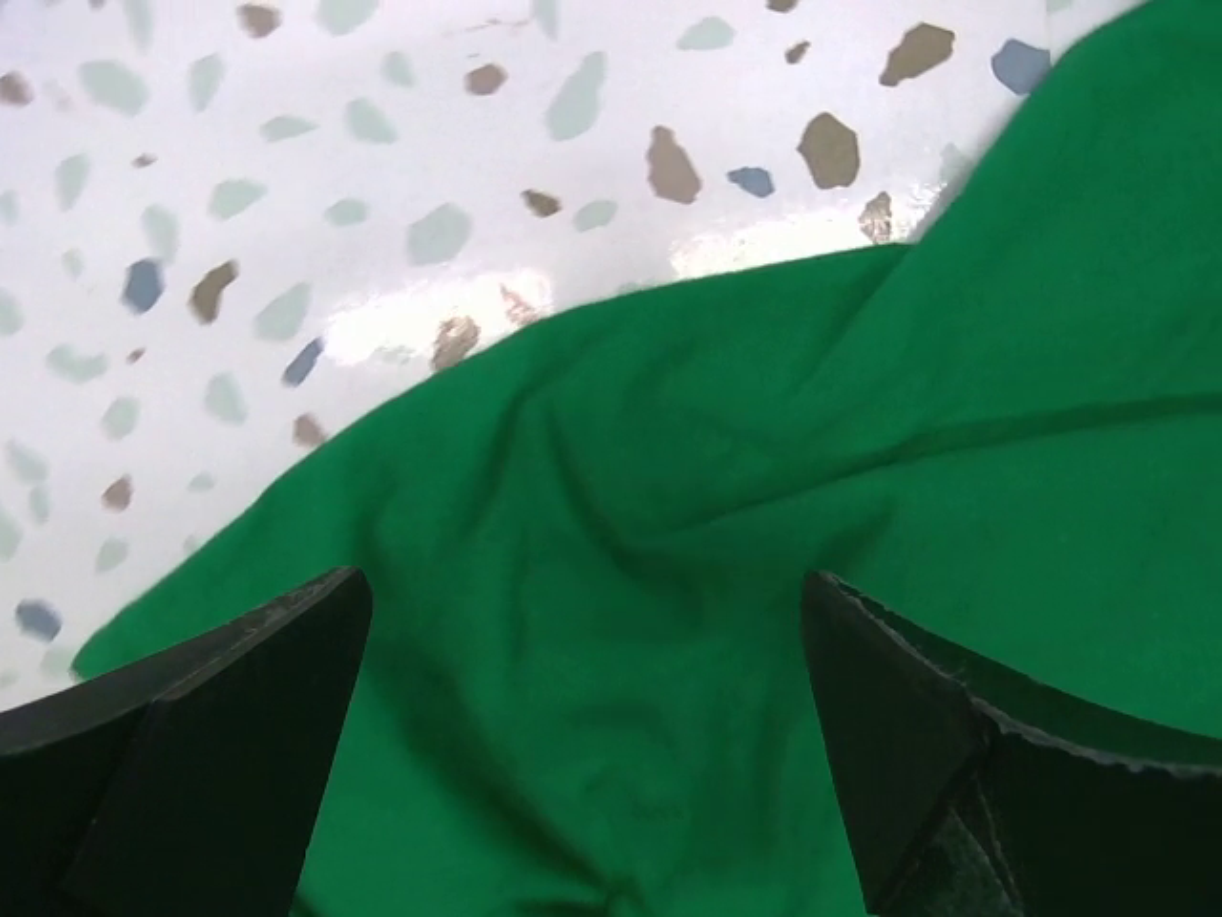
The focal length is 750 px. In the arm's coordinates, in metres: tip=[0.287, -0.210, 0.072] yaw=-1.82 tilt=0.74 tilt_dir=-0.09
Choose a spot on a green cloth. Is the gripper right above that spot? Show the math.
Green cloth: pixel (965, 421)
Where the gripper would land: (619, 531)
Gap right in the image ≈ 0.089 m
Gap up in the image ≈ 0.032 m
Image right, in the arm's axes = (cos(yaw), sin(yaw)) = (cos(-1.82), sin(-1.82)) = (-0.247, -0.969)
Image up, in the arm's axes = (-sin(yaw), cos(yaw)) = (0.969, -0.247)
Move = gap right * image right + gap up * image up = 0.089 * (-0.247, -0.969) + 0.032 * (0.969, -0.247) = (0.009, -0.094) m
Target = tip + move = (0.287, -0.210) + (0.009, -0.094) = (0.296, -0.304) m
Length of the move = sqrt(0.009^2 + (-0.094)^2) = 0.094 m
Lined up (within 0.02 m)? 0.094 >= 0.02, so no
